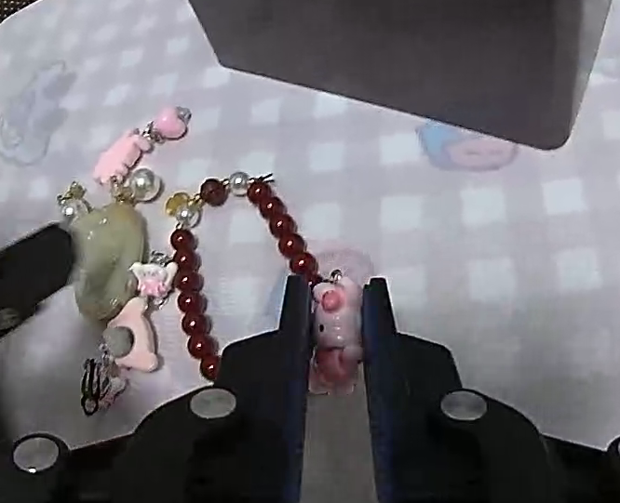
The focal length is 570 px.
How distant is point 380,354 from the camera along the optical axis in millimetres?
93

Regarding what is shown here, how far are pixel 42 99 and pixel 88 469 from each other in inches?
9.07

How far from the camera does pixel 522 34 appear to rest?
0.13 metres

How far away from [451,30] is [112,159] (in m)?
0.14

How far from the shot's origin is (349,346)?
0.442 feet

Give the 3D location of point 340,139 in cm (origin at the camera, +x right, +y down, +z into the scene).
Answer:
(1.0, -3.7, 19.0)

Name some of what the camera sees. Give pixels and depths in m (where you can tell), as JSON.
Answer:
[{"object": "small pink charm", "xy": [336, 329], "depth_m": 0.137}, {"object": "dark red bead bracelet", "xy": [283, 241]}, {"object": "open dark box", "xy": [399, 32], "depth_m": 0.155}]

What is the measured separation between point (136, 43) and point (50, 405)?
171 mm

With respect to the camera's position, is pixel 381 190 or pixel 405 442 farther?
pixel 381 190

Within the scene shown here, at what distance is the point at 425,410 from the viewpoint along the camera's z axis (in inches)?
3.10

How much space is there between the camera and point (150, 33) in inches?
9.96

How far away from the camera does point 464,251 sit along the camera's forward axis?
0.519 ft

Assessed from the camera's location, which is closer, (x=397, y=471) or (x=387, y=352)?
(x=397, y=471)

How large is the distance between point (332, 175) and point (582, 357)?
0.10m

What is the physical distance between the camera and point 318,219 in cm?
17.7

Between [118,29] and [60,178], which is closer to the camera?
[60,178]

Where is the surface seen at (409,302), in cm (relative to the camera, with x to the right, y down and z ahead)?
(2.7, 1.4, 15.6)

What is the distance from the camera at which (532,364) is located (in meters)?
0.14
